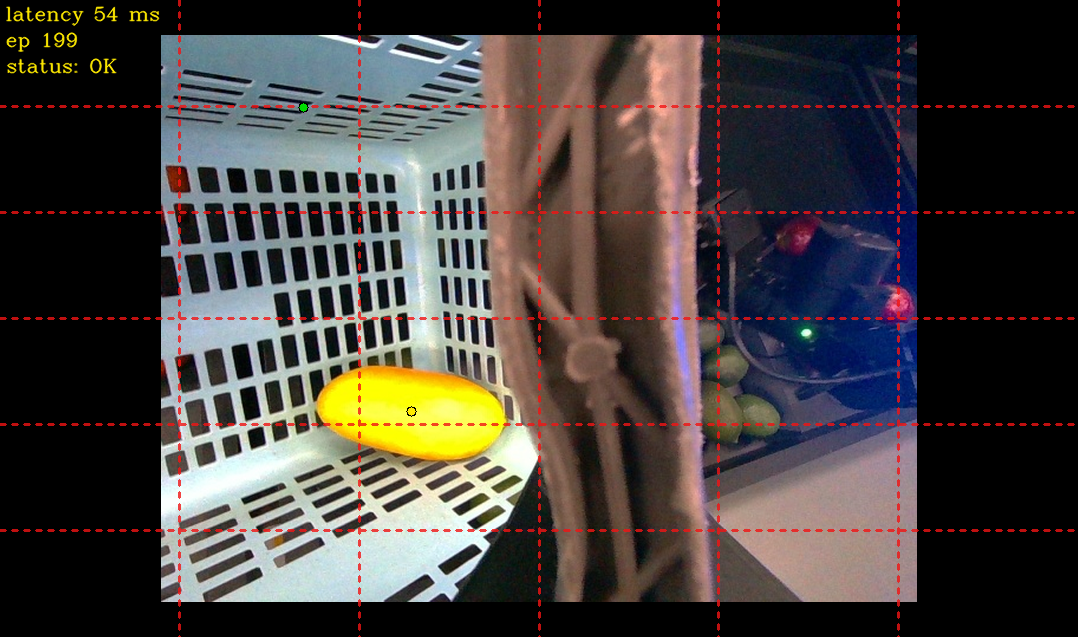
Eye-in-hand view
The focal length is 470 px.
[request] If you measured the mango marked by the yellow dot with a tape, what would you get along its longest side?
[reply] It comes to about 11.8 cm.
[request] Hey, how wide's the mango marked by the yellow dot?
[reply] roughly 5.4 cm
